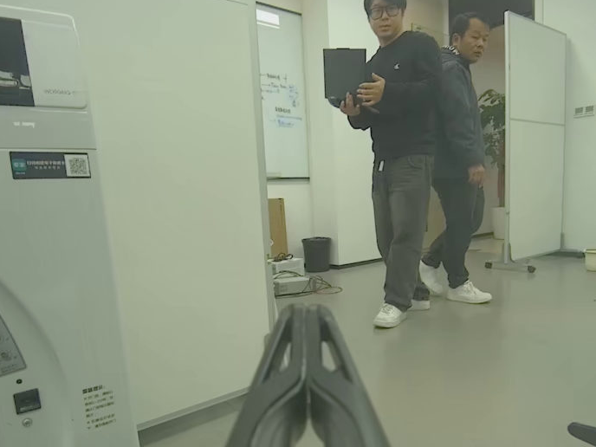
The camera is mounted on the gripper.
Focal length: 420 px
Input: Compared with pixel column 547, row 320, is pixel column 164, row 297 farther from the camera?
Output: No.
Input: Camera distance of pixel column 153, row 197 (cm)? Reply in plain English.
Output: From the lens, pixel column 153, row 197 is about 111.1 cm away.
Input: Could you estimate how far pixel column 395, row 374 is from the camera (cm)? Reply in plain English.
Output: Along the camera's viewing axis, pixel column 395, row 374 is 155.6 cm out.
